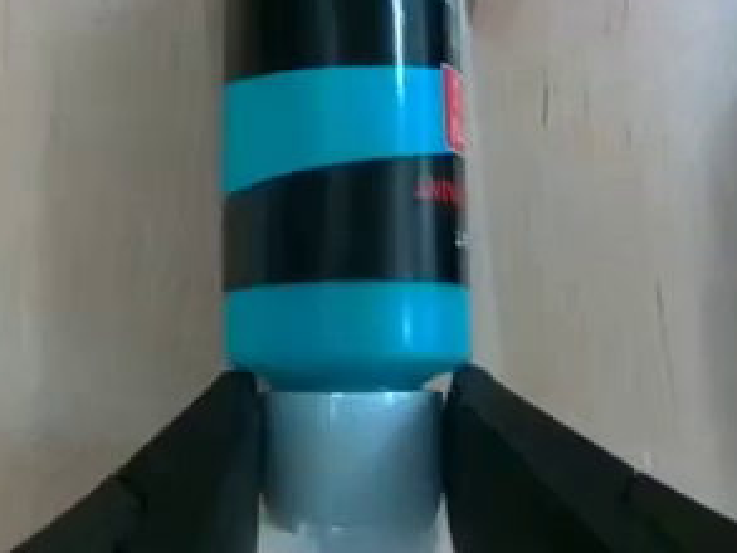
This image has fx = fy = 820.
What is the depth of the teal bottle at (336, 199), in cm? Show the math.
Real span: about 3.0 cm
Opposite edges: (225, 201), (464, 197)
Apparent span = sqrt((464 - 225)^2 + (201 - 197)^2) = 239 px
Distance = focal length * real span / apparent span = 820 * 3.0 / 239 = 10.3 cm
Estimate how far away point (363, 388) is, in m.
0.097
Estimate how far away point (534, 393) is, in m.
0.134
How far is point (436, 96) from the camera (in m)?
0.101
